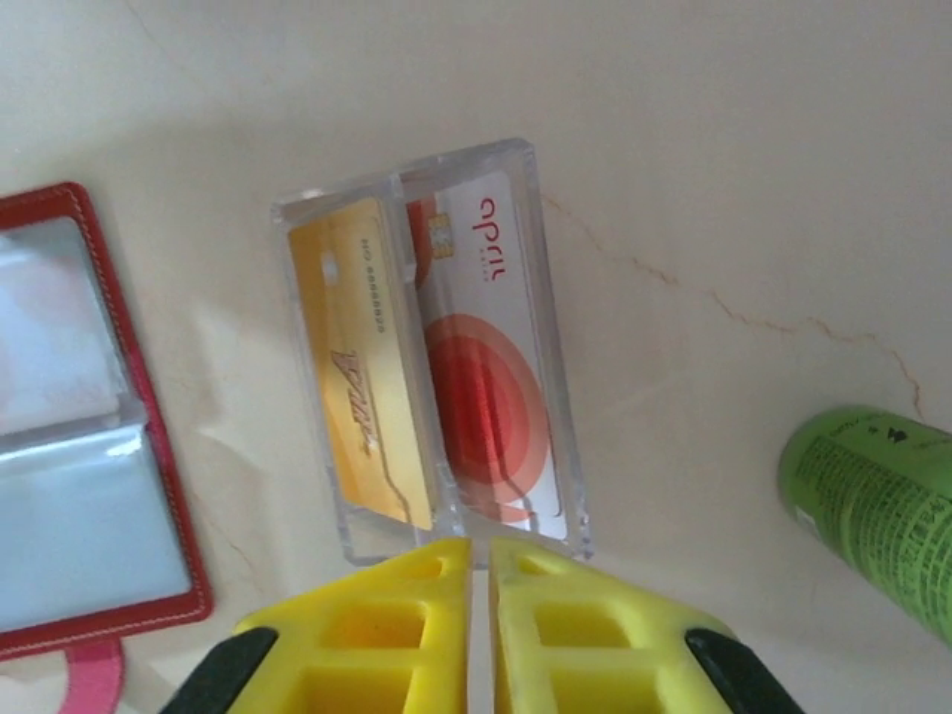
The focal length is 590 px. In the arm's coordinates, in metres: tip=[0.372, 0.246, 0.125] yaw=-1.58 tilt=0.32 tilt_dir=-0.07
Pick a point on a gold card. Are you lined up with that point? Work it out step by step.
Gold card: at (359, 386)
Where the gripper would land: (475, 448)
Gap right in the image ≈ -0.033 m
Gap up in the image ≈ 0.014 m
Image right, in the arm's axes = (cos(yaw), sin(yaw)) = (cos(-1.58), sin(-1.58)) = (-0.009, -1.000)
Image up, in the arm's axes = (-sin(yaw), cos(yaw)) = (1.000, -0.009)
Move = gap right × image right + gap up × image up = -0.033 × (-0.009, -1.000) + 0.014 × (1.000, -0.009) = (0.014, 0.033) m
Target = tip + move = (0.372, 0.246) + (0.014, 0.033) = (0.386, 0.279) m
Distance to move = √(0.014² + 0.033²) = 0.036 m
Lined up (within 0.02 m)? 0.036 ≥ 0.02, so no
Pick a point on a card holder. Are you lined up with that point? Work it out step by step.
Card holder: at (75, 446)
Where the gripper would land: (475, 448)
Gap right in the image ≈ -0.136 m
Gap up in the image ≈ -0.012 m
Image right, in the arm's axes = (cos(yaw), sin(yaw)) = (cos(-1.58), sin(-1.58)) = (-0.009, -1.000)
Image up, in the arm's axes = (-sin(yaw), cos(yaw)) = (1.000, -0.009)
Move = gap right × image right + gap up × image up = -0.136 × (-0.009, -1.000) + (-0.012) × (1.000, -0.009) = (-0.011, 0.136) m
Target = tip + move = (0.372, 0.246) + (-0.011, 0.136) = (0.361, 0.382) m
Distance to move = √((-0.011)² + 0.136²) = 0.136 m
Lined up (within 0.02 m)? 0.136 ≥ 0.02, so no
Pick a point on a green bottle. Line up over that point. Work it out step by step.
Green bottle: at (879, 506)
Where the gripper would land: (475, 448)
Gap right in the image ≈ 0.107 m
Gap up in the image ≈ -0.015 m
Image right, in the arm's axes = (cos(yaw), sin(yaw)) = (cos(-1.58), sin(-1.58)) = (-0.009, -1.000)
Image up, in the arm's axes = (-sin(yaw), cos(yaw)) = (1.000, -0.009)
Move = gap right × image right + gap up × image up = 0.107 × (-0.009, -1.000) + (-0.015) × (1.000, -0.009) = (-0.016, -0.107) m
Target = tip + move = (0.372, 0.246) + (-0.016, -0.107) = (0.356, 0.139) m
Distance to move = √((-0.016)² + (-0.107)²) = 0.108 m
Lined up already (within 0.02 m)? 0.108 ≥ 0.02, so no
